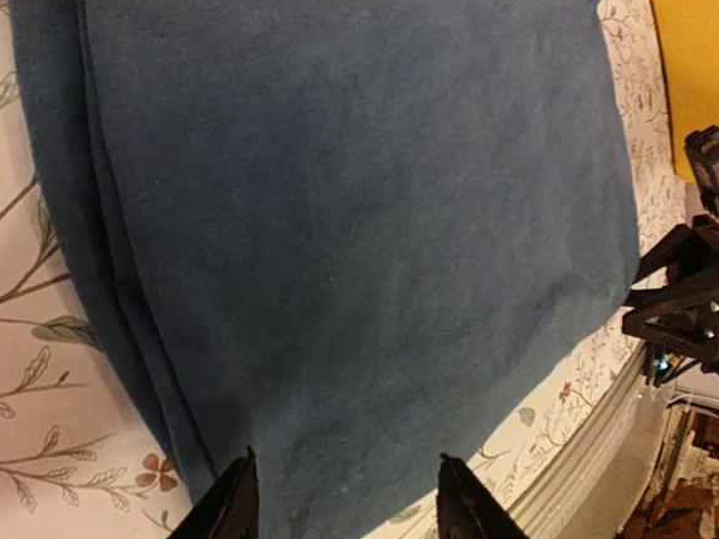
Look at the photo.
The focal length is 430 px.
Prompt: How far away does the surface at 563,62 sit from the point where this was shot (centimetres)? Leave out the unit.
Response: 19.6

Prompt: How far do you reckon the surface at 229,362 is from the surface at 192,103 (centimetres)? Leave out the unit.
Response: 7.1

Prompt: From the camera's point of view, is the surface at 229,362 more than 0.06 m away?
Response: Yes.

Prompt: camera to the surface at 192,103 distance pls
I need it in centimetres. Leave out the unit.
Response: 9.9

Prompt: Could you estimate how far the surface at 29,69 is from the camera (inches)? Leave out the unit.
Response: 2.9

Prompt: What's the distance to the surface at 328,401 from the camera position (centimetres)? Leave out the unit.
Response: 13.7

